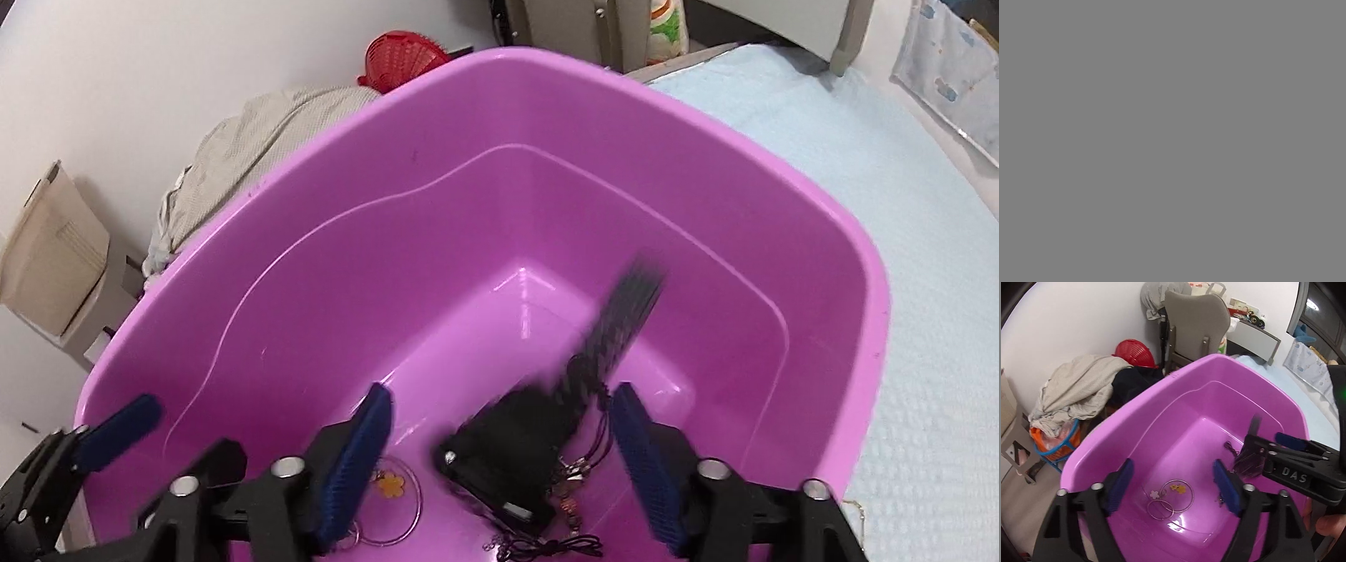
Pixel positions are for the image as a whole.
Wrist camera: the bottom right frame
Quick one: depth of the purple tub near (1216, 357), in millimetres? The purple tub near (1216, 357) lies at roughly 235mm from the camera.
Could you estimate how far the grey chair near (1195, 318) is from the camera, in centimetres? The distance between the lens and the grey chair near (1195, 318) is 54.6cm.
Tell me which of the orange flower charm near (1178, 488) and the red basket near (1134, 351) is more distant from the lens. Of the pair the orange flower charm near (1178, 488) and the red basket near (1134, 351), the one farther out is the red basket.
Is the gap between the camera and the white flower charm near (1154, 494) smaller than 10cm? no
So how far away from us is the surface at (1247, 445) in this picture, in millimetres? The surface at (1247, 445) is at a depth of 138mm.
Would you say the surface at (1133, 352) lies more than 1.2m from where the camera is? no
